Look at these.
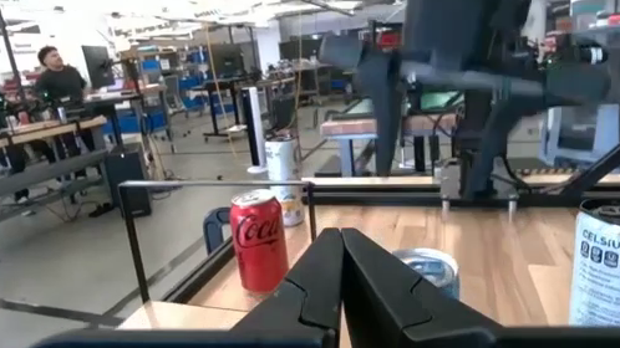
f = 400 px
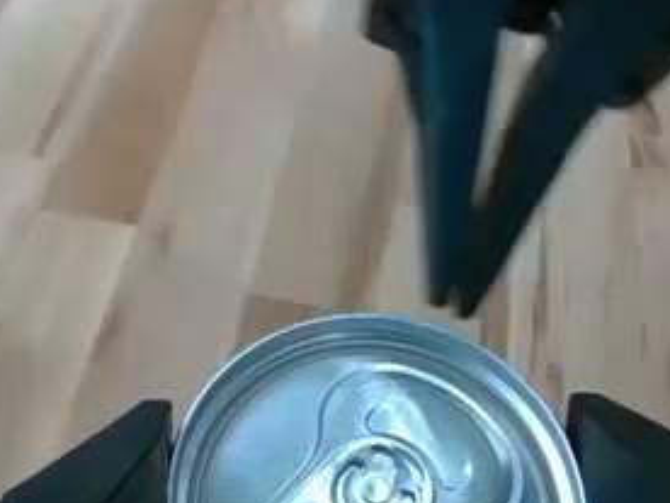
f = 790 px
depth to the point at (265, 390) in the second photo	0.1 m.
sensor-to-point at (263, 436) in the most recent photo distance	0.1 m.
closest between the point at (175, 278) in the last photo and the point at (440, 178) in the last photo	The point at (440, 178) in the last photo.
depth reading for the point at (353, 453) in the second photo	0.1 m.
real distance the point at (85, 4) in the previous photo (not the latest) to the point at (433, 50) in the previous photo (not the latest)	5.5 m.
